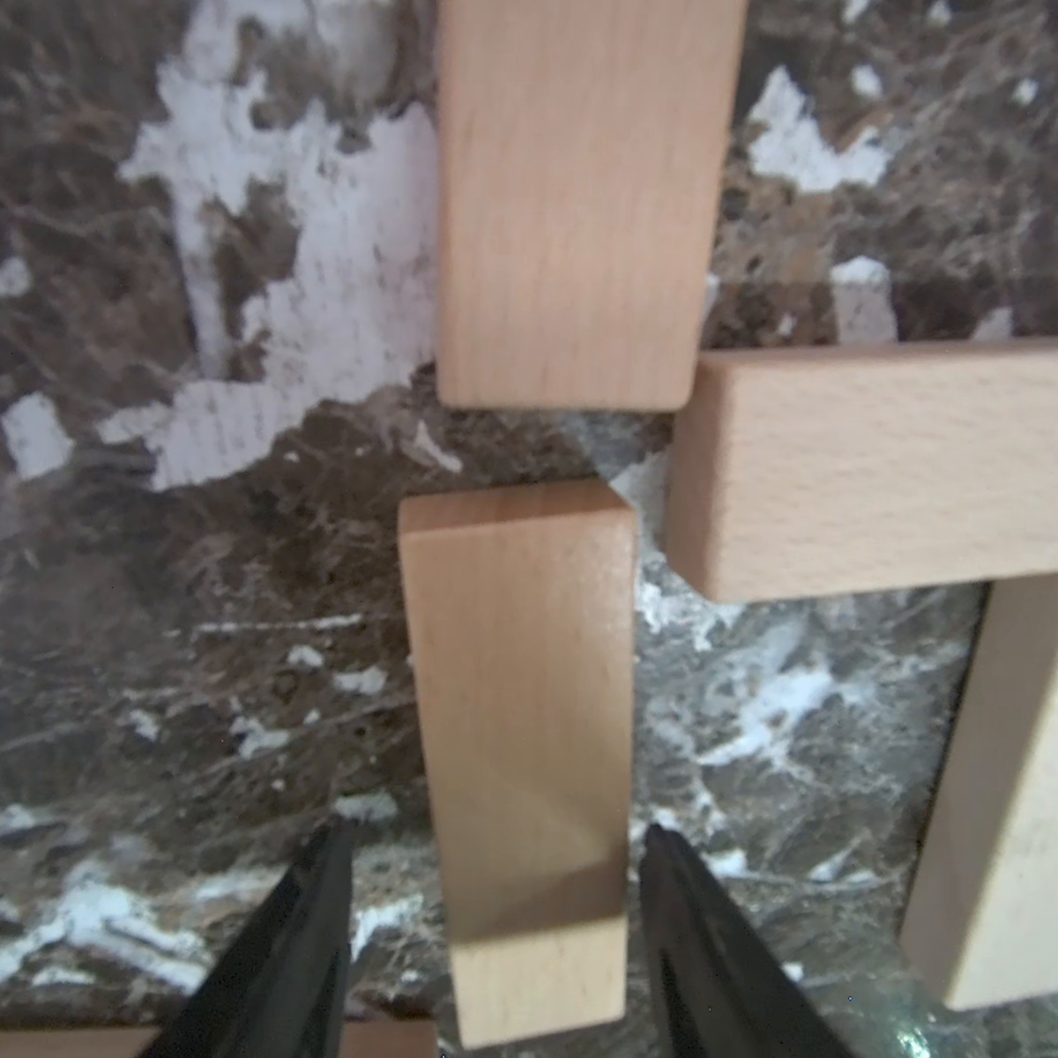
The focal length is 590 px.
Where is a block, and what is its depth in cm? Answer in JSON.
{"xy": [514, 560], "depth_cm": 7.1}
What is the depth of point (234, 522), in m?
0.080
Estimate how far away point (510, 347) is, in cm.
6.3
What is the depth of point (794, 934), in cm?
12.3
